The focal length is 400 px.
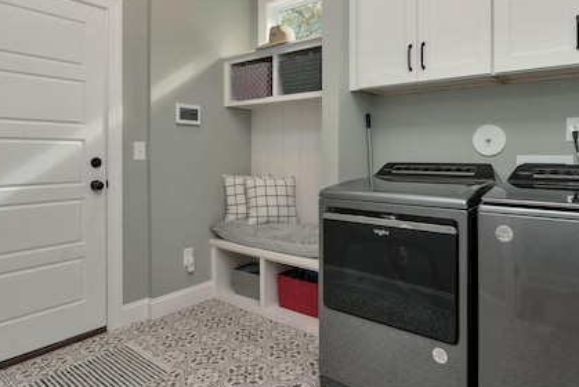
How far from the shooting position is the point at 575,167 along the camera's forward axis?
168 centimetres

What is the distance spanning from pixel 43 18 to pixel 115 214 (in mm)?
1163

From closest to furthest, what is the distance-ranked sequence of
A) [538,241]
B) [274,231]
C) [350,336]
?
[538,241]
[350,336]
[274,231]

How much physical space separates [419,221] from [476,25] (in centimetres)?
102

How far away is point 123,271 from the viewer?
2634mm

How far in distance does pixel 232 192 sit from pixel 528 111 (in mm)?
2084

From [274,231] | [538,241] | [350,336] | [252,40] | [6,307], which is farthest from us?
[252,40]

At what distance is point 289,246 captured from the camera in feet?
8.22

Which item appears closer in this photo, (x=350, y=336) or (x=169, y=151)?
(x=350, y=336)

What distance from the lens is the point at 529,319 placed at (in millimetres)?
1237

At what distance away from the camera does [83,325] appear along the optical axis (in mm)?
2486

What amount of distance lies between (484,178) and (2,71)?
249 cm

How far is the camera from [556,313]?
1188 millimetres

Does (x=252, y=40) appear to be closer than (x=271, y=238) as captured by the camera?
No

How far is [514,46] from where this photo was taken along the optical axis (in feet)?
5.51

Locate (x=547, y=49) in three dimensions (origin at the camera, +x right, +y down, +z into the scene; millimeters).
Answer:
(1110, -620, 1595)

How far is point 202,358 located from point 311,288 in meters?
0.75

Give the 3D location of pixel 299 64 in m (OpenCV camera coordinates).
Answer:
(0.07, -0.88, 2.64)

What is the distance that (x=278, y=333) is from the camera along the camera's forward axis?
2486mm

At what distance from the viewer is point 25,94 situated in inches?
85.6

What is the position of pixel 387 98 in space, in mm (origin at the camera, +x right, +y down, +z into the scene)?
(621, -595, 2414)

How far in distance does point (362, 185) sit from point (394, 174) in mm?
466

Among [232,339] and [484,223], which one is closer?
[484,223]
